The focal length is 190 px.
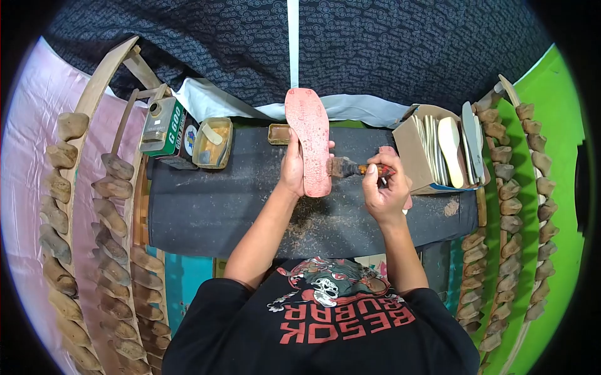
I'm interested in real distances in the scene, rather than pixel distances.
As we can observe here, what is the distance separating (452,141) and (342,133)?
1.360 ft

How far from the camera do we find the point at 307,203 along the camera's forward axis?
2.062 ft

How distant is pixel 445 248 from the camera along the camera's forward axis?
0.859 meters

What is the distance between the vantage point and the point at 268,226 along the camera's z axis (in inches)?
15.38

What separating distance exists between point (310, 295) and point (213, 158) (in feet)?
1.858

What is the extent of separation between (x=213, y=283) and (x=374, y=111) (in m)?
0.971

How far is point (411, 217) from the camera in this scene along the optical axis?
62.7 cm

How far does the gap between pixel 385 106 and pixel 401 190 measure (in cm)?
73.4

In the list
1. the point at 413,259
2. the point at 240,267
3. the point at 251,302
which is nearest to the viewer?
the point at 251,302

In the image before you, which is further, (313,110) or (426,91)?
(426,91)

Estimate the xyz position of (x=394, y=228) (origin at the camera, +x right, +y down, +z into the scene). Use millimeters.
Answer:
(177, 71, 308)

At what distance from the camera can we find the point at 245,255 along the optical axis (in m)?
0.383

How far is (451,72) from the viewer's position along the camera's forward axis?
48.1 cm

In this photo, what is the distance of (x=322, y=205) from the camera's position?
2.066ft

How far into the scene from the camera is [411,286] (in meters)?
0.320

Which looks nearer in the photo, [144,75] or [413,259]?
[413,259]

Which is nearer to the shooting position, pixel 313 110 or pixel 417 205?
pixel 313 110

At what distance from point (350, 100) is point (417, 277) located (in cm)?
79.6

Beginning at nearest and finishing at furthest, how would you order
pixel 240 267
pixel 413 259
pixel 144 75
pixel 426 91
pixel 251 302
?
pixel 251 302 < pixel 413 259 < pixel 240 267 < pixel 144 75 < pixel 426 91

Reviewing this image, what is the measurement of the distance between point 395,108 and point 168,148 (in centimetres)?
95.3

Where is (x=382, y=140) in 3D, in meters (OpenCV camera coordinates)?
(0.340, -0.186, 0.682)

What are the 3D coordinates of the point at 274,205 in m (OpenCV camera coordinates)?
(-0.043, 0.034, 0.394)

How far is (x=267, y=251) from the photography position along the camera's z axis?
0.389 m
